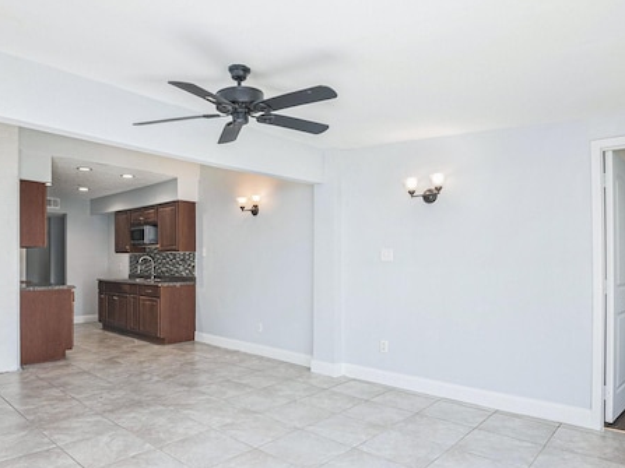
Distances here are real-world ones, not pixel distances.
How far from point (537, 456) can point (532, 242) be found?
65.2 inches

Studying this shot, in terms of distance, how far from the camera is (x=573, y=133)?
387 cm

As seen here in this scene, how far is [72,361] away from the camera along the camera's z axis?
17.3ft

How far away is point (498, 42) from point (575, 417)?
2838 mm

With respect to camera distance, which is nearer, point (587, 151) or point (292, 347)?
point (587, 151)

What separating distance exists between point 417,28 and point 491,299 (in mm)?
2542

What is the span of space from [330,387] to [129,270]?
568 cm

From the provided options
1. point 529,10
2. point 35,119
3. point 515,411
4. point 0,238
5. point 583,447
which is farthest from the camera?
point 0,238

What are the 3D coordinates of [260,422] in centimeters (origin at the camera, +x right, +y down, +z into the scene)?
(-39, 143, 346)

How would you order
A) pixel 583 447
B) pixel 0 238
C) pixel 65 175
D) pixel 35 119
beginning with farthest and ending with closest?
pixel 65 175 > pixel 0 238 > pixel 583 447 > pixel 35 119

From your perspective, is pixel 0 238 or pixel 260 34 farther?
pixel 0 238

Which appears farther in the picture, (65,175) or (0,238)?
(65,175)

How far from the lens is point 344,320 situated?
16.4ft

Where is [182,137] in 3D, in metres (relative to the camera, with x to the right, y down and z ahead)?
(-0.99, -0.73, 3.55)

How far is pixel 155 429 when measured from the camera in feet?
10.6

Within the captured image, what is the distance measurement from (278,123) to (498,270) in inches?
91.9

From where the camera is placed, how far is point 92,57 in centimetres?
268

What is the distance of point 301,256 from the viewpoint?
5.49 metres

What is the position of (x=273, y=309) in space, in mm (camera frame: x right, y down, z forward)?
(-491, 938, 5754)

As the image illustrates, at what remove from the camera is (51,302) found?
5.23m

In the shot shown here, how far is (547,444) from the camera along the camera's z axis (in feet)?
10.8

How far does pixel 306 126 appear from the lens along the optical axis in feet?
9.98

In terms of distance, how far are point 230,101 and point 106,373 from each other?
3.48 metres
